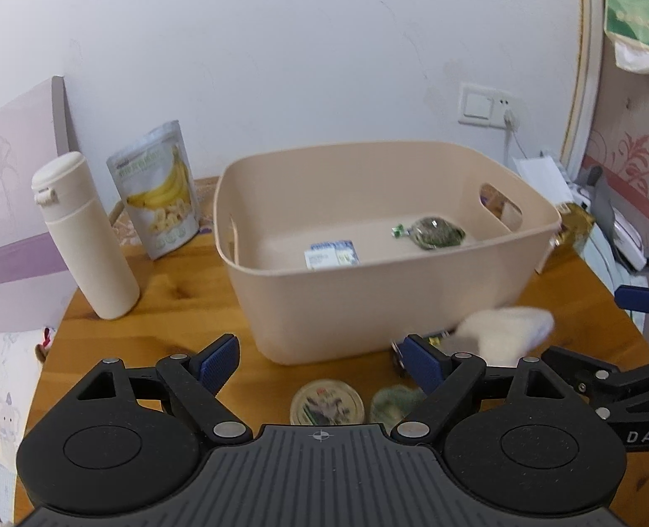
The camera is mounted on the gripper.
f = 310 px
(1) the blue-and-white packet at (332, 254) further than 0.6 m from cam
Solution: No
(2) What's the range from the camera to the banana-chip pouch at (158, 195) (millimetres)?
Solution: 341 mm
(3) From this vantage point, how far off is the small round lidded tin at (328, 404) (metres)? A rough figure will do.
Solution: 0.21 m
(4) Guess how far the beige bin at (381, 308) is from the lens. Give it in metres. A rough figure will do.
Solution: 0.21 m
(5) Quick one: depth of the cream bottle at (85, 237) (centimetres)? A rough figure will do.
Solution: 22 cm
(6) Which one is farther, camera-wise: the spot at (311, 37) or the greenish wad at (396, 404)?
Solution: The spot at (311, 37)
